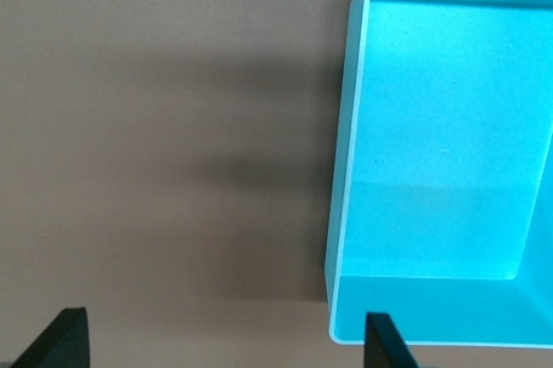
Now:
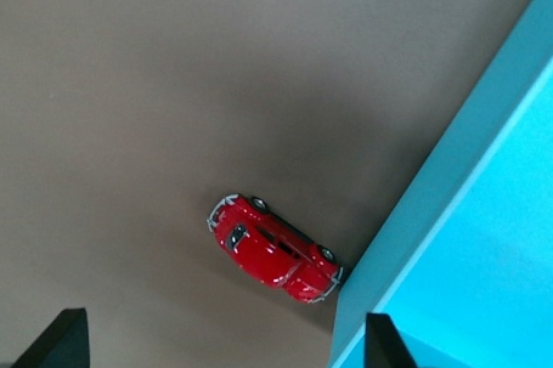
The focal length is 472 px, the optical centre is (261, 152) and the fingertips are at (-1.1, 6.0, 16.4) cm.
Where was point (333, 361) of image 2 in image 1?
[330, 315]
